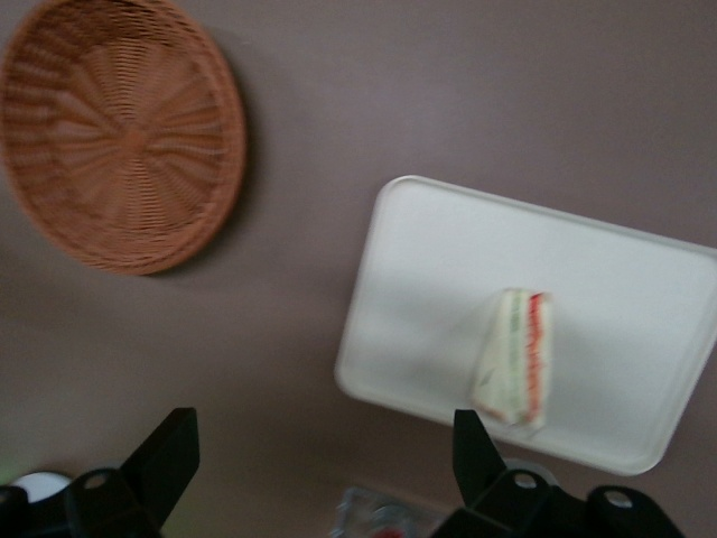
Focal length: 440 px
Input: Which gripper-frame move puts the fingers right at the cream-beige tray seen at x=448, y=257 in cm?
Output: Right by 11.0 cm / up by 1.9 cm / forward by 32.3 cm
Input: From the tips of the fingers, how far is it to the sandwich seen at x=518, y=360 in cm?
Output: About 34.2 cm
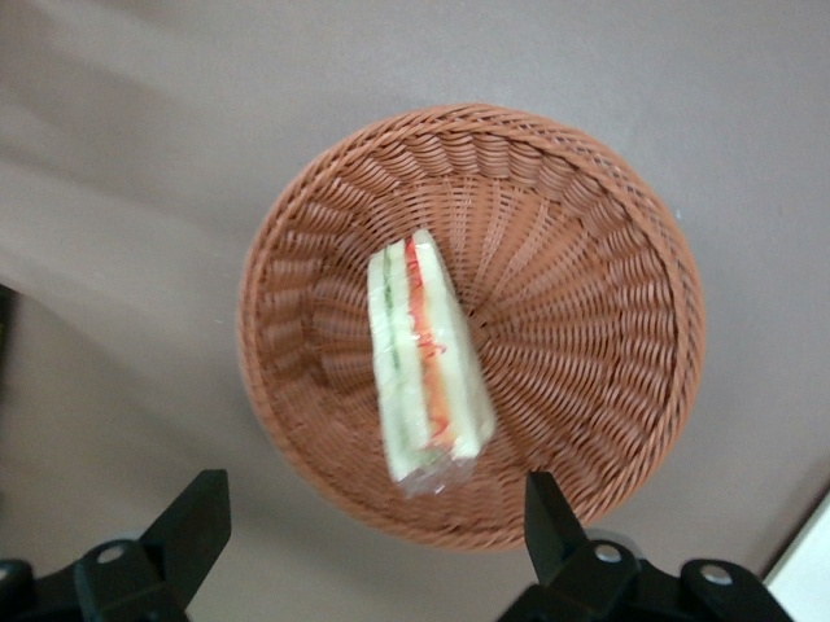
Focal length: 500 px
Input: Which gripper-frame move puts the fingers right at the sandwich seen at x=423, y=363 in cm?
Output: Right by 1.5 cm / up by 0.8 cm / forward by 11.6 cm
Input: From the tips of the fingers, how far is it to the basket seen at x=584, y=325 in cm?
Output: About 22.1 cm
